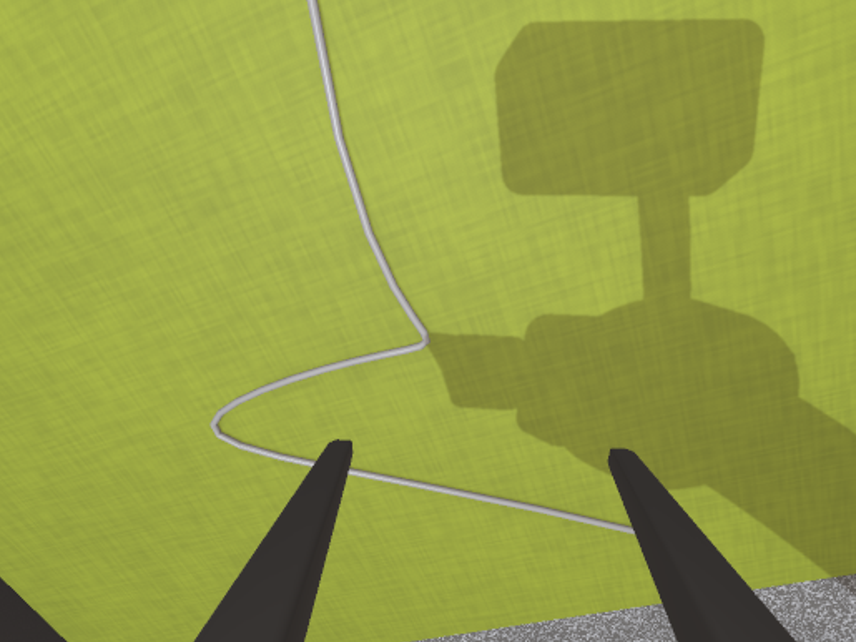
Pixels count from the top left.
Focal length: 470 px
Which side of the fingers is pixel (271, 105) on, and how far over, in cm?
Left by 7.1 cm

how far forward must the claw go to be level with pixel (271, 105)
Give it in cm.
8.3 cm

